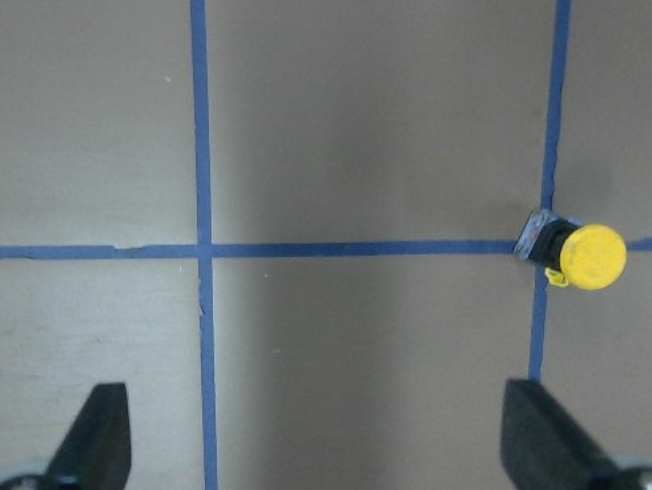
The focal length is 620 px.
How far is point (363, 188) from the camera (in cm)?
42.8
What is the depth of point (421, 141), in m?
0.42
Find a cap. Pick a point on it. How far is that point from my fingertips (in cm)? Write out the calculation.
Where the fingertips would meet: at (315, 390), depth ≈ 15.9 cm
Cap: at (595, 248), depth ≈ 36.1 cm
Ahead = object depth − fingertip depth = 36.1 − 15.9 = 20.2 cm
Right of the fingertips ≈ 17.7 cm
Down from the fingertips ≈ -3.3 cm
Distance = √(ahead² + right² + down²) = √(20.2² + 17.7² + (-3.3)²) = 27.1 cm
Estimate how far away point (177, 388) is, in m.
0.45
